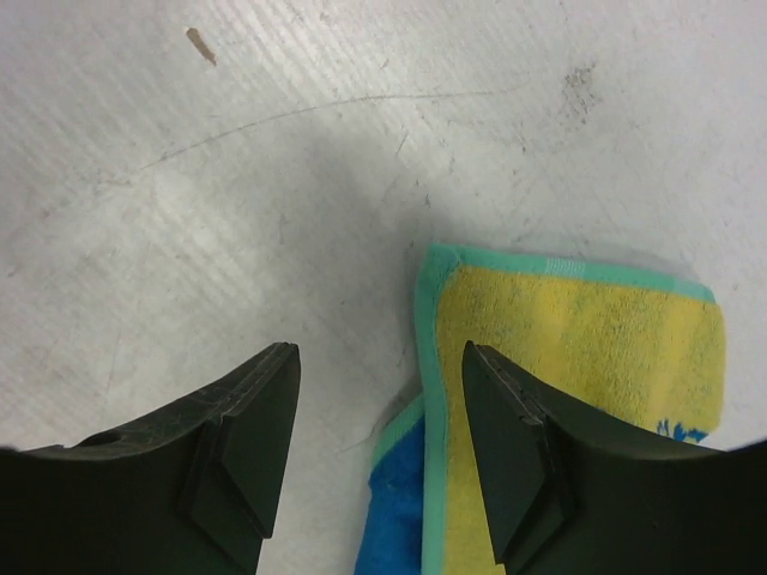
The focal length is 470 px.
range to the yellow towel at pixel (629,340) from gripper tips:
10 centimetres
